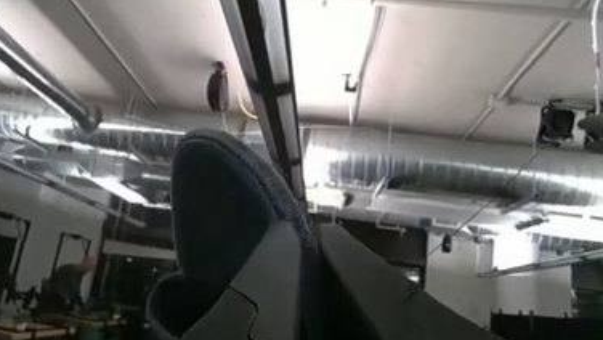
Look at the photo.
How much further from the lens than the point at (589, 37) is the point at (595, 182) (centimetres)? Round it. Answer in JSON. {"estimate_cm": 130}
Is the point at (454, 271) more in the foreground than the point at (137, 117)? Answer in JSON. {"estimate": false}
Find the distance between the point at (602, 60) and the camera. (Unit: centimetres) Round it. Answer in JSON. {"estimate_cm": 332}
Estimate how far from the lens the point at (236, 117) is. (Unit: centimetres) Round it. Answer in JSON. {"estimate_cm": 457}
